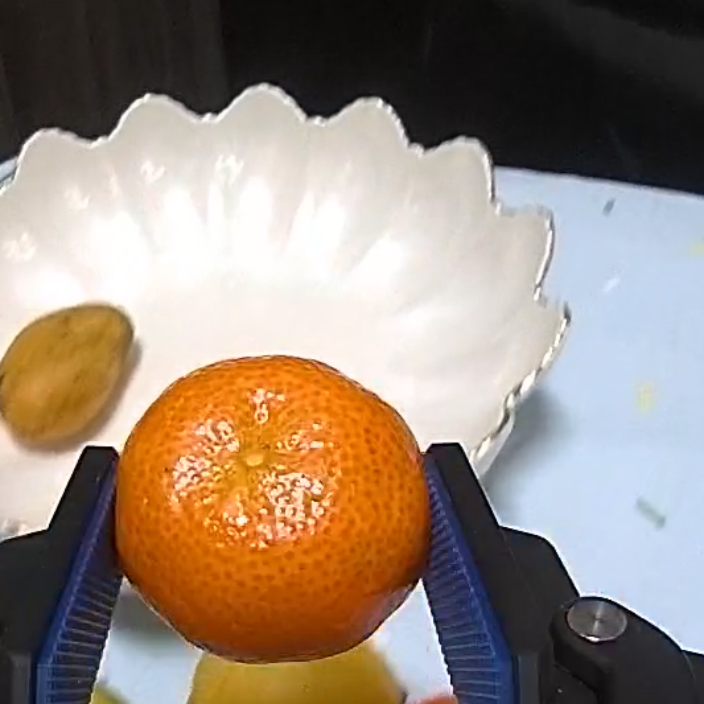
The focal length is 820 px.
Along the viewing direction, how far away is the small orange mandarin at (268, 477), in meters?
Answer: ~0.095 m
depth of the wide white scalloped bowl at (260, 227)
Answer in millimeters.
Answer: ~416 mm
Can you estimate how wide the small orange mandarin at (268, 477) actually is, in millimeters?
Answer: ~39 mm
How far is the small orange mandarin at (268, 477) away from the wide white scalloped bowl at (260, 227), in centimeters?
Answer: ~32.4 cm
